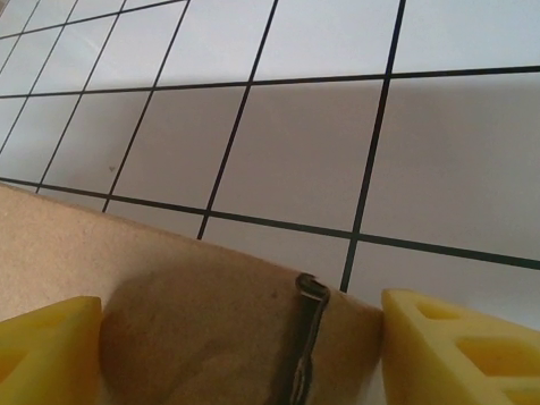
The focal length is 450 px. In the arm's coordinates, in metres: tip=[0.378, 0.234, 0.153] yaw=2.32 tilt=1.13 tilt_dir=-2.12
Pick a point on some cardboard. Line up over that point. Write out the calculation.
Cardboard: pixel (214, 334)
Where the gripper would land: (238, 319)
Offset right in the image ≈ 0.002 m
Offset up in the image ≈ -0.006 m
Image right, in the arm's axes = (cos(yaw), sin(yaw)) = (cos(2.32), sin(2.32)) = (-0.681, 0.732)
Image up, in the arm's axes = (-sin(yaw), cos(yaw)) = (-0.732, -0.681)
Move = offset right × image right + offset up × image up = 0.002 × (-0.681, 0.732) + (-0.006) × (-0.732, -0.681) = (0.003, 0.006) m
Target = tip + move = (0.378, 0.234) + (0.003, 0.006) = (0.381, 0.240) m
Length of the move = √(0.003² + 0.006²) = 0.007 m
Lined up before the move (within 0.02 m)? 0.007 < 0.02, so yes
